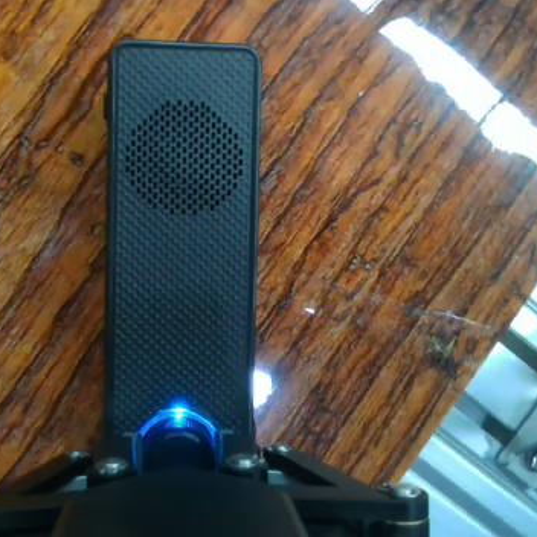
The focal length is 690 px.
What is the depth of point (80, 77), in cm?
30.8
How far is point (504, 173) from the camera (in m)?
0.34
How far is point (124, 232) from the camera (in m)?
0.26
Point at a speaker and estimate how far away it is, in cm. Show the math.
Location: (183, 86)
Edge pixels: (109, 237), (257, 237)
Span in the image = 257 - 109 = 148 px
True span ≈ 5.5 cm
Distance = focal length × true span / span in the image = 690 × 5.5 / 148 = 25.6 cm
